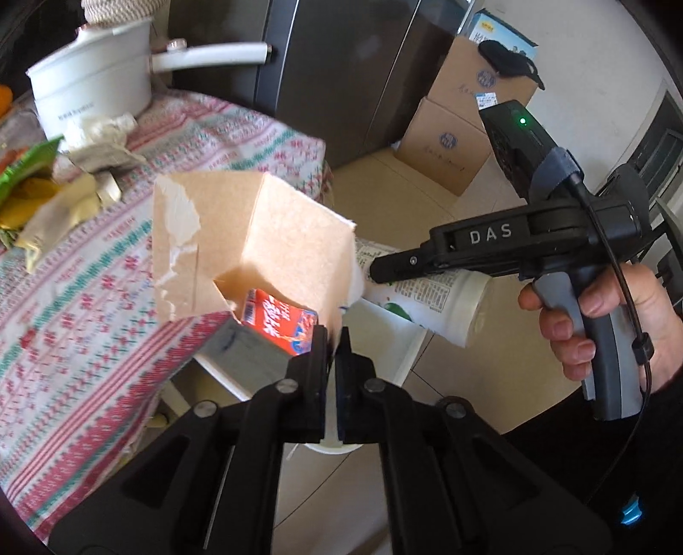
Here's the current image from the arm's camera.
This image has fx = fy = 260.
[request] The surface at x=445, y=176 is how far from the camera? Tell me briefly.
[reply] Roughly 93.0 cm from the viewpoint.
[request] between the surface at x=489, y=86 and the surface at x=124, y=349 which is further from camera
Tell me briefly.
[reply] The surface at x=489, y=86 is the more distant one.
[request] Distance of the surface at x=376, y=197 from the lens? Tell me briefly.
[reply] I'd estimate 80.2 cm.
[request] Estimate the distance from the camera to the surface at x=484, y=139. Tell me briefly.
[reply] 74.5 cm.
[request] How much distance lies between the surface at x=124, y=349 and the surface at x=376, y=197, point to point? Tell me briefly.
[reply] Straight line: 77.9 cm.
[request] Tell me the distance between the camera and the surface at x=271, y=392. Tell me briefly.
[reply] It's roughly 7.4 cm from the lens.
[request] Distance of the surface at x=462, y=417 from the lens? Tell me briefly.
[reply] Somewhere near 6.1 cm.
